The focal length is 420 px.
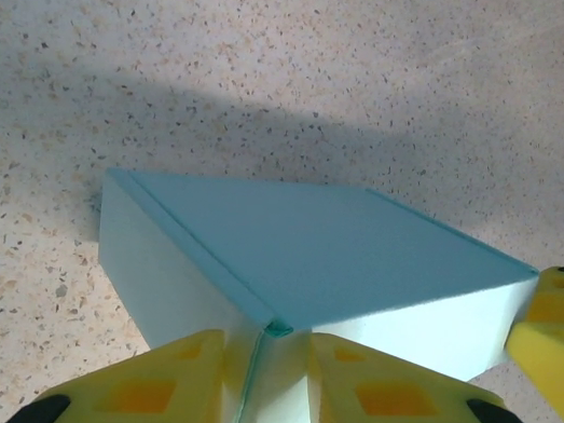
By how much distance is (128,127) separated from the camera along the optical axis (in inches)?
7.47

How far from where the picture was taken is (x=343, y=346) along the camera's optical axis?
0.271ft

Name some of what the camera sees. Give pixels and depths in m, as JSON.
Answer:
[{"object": "paper box", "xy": [316, 254], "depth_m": 0.130}]

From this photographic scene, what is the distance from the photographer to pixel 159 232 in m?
0.12

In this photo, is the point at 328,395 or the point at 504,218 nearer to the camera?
the point at 328,395

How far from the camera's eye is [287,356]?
0.09 meters

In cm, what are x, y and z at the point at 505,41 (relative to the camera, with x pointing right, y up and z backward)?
(22.4, 17.0, -42.3)

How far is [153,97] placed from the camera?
0.649 feet

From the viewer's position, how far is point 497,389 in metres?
0.36

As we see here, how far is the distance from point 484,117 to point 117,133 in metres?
0.33

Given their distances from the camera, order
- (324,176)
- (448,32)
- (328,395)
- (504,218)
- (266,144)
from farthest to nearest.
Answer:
(504,218)
(448,32)
(324,176)
(266,144)
(328,395)

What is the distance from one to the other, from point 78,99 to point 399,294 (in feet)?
0.50

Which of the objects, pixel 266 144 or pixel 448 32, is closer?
pixel 266 144

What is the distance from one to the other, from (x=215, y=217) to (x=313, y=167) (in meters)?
0.13

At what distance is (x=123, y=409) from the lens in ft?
0.22

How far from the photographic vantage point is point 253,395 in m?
0.09

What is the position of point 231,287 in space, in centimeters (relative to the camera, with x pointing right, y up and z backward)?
(-1.2, -1.8, -9.8)

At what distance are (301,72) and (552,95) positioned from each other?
372 millimetres
